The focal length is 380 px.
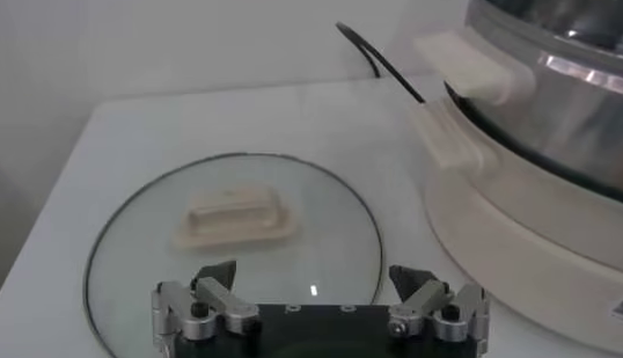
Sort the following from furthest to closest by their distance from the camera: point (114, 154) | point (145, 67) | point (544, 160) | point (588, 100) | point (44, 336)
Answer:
point (145, 67) > point (114, 154) > point (44, 336) > point (544, 160) > point (588, 100)

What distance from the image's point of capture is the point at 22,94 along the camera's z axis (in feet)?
1.75

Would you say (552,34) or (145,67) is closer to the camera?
(552,34)

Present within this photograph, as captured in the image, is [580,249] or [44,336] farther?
[44,336]

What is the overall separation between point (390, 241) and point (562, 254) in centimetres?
15.0

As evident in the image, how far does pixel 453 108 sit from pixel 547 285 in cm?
14.3

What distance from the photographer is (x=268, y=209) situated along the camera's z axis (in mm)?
336

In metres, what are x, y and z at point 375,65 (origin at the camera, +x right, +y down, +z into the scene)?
(0.102, -0.181, 0.614)

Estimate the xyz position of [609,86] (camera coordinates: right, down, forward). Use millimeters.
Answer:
(149, -46, 196)

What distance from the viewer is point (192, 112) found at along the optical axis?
0.54m

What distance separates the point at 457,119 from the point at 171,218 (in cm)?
28.4

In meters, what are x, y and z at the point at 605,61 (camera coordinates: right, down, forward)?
(0.144, -0.057, 0.192)

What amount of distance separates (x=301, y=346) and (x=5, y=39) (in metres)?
0.59

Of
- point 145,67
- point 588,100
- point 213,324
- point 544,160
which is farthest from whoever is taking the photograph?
point 145,67

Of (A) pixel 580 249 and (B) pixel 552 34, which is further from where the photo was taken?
(A) pixel 580 249

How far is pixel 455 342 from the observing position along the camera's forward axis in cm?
14.7

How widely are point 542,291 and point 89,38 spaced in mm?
593

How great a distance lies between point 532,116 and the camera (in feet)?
0.76

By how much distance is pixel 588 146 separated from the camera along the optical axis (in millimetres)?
215

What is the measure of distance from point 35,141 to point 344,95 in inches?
19.47

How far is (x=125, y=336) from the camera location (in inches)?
11.64

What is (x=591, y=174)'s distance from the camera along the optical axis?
8.68 inches

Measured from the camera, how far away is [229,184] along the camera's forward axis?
42.5cm
